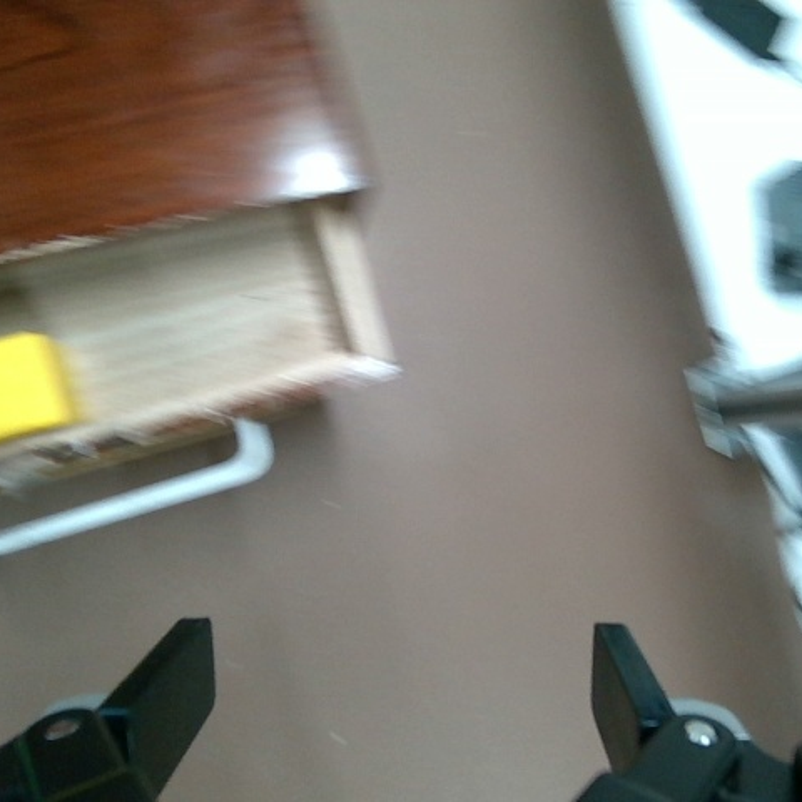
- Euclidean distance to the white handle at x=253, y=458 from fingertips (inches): 9.6
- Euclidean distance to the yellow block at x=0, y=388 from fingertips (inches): 11.6
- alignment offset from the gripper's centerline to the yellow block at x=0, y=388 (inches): 8.9 to the left / 1.9 up
